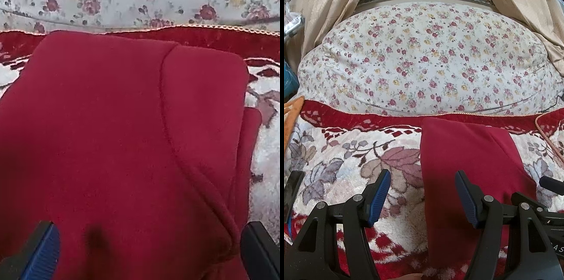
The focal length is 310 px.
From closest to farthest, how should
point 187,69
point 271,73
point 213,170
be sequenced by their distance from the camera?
1. point 213,170
2. point 187,69
3. point 271,73

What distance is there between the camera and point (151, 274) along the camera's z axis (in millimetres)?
124

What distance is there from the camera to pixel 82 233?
14.4 centimetres

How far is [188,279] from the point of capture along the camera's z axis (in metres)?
0.121

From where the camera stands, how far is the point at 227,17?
42.0 centimetres

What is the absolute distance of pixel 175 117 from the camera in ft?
0.565

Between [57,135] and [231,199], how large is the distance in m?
0.107

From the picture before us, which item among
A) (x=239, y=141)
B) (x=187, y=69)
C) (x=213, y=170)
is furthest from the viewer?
(x=187, y=69)

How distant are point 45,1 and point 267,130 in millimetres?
429

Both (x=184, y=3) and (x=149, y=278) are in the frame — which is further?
(x=184, y=3)

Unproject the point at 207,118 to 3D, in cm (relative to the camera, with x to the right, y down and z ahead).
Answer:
(3.8, -1.2, 17.2)

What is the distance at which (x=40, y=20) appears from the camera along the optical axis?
0.508 m

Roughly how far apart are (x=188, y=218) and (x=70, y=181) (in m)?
0.066

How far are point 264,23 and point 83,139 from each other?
1.163 feet

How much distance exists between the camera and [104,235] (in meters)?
0.141

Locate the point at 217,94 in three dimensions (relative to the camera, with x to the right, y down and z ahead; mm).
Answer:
(47, -28, 184)

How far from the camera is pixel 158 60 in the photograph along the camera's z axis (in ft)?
0.682

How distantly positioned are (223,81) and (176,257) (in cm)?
11.5

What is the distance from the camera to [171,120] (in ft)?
0.559

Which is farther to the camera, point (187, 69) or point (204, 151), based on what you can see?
point (187, 69)

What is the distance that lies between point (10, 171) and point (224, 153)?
125 mm

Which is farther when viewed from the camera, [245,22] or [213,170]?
[245,22]

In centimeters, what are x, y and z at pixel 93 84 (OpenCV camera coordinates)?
(-3.1, -3.7, 20.6)
